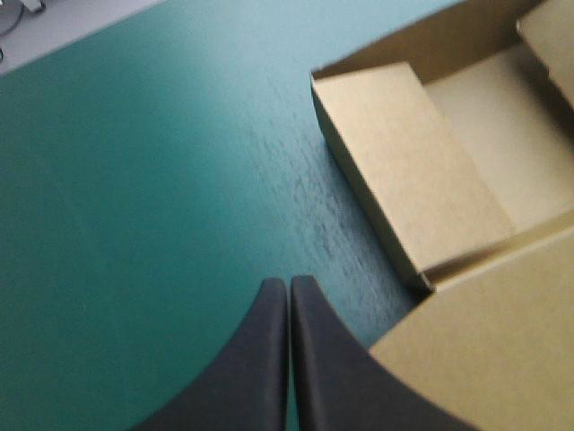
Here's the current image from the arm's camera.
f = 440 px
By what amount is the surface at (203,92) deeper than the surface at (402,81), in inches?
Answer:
5.6 inches
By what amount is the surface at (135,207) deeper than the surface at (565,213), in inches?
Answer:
4.0 inches
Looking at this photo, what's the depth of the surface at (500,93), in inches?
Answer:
17.8 inches
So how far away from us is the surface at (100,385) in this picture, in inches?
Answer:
16.9 inches
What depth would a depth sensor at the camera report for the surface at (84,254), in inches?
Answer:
18.9 inches
